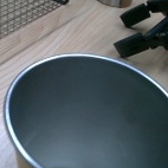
What's the 3D distance point (146, 14) to point (149, 63), in cm? About 9.0cm apart.
Estimate how far from the lens the cup at (95, 124) is. Answer in cm. Roughly 18.5cm from the viewpoint.
Compute the depth of point (57, 76) in camera coordinates. Answer in cm. That's 15.6cm.
Is point (5, 78) farther from the camera than point (146, 14), or is it the other way around? Probably point (146, 14).
